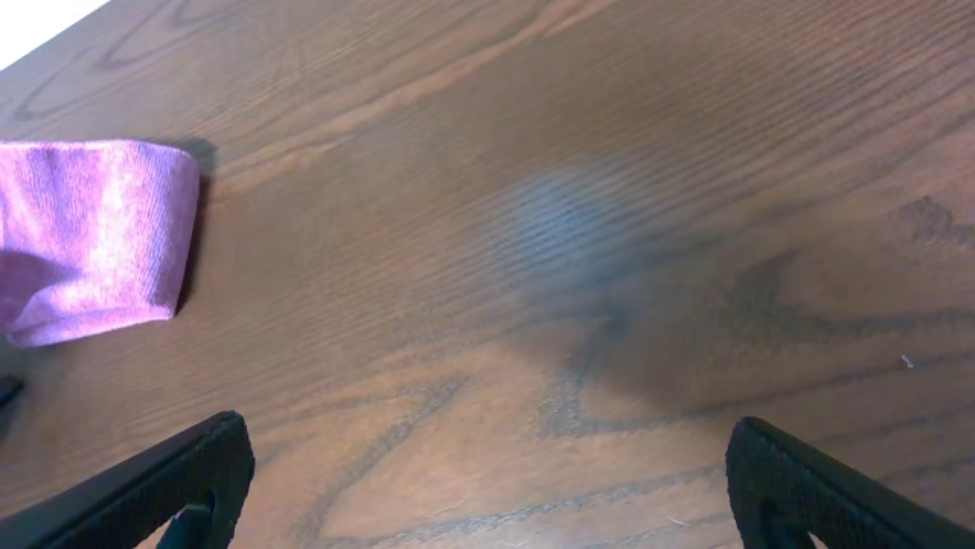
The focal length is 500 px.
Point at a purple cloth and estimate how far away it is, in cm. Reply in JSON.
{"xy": [96, 197], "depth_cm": 33.3}
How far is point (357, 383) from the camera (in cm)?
25.9
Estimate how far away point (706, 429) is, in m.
0.199
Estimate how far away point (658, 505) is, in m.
0.195
